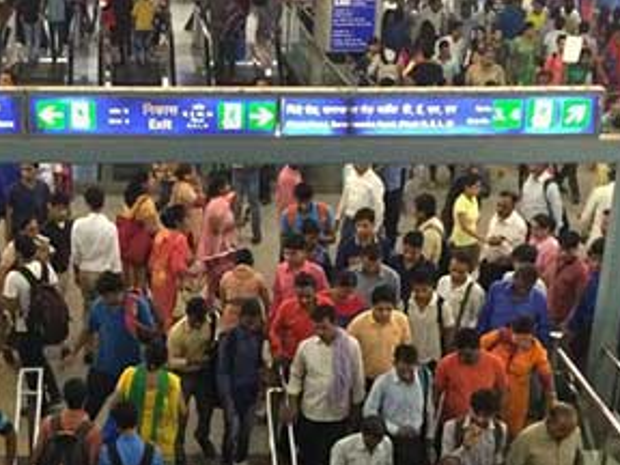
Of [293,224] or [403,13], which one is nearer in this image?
[293,224]

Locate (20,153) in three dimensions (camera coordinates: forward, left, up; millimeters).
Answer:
(7510, 1738, 473)

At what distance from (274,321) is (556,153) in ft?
6.77

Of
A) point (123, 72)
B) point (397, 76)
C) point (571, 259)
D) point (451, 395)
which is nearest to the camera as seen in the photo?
point (451, 395)

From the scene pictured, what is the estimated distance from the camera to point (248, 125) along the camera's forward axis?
763 centimetres

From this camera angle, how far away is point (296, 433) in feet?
26.9

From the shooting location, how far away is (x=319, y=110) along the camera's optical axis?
763 centimetres

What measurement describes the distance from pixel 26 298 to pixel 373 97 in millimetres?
2837

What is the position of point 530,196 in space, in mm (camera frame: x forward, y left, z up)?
(11214, -1906, 307)

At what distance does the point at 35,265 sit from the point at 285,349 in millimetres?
1898

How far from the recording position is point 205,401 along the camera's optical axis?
837cm

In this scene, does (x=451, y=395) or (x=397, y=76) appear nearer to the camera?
(x=451, y=395)

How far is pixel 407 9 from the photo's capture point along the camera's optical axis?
1958 centimetres

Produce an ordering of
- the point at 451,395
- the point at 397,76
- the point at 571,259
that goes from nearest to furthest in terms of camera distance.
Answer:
the point at 451,395 → the point at 571,259 → the point at 397,76

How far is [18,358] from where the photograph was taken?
9.49 meters

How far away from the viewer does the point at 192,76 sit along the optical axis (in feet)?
60.4

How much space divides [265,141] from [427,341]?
1819mm

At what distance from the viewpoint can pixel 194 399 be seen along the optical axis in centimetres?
855

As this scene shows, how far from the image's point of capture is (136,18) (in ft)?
59.5

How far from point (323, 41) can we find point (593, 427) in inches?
356

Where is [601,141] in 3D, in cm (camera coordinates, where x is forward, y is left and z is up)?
(795, -178, 56)

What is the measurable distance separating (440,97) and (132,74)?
1094 centimetres
